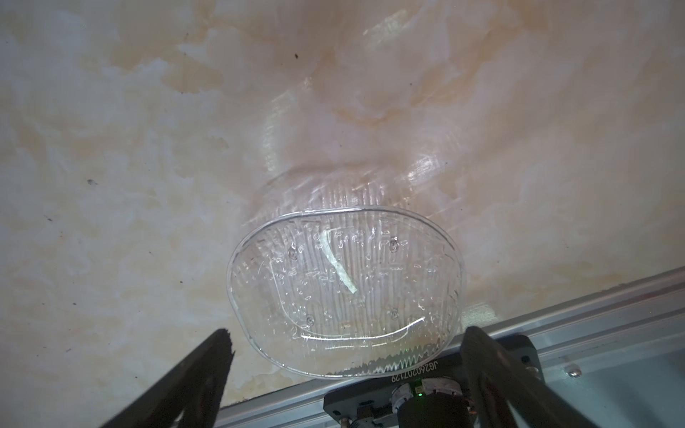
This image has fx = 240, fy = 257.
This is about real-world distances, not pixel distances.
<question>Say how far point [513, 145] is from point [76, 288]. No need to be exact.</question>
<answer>30cm</answer>
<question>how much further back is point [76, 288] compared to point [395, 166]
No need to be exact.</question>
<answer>4cm</answer>
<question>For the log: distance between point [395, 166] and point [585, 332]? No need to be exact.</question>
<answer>21cm</answer>
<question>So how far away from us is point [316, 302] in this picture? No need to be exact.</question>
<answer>18cm</answer>
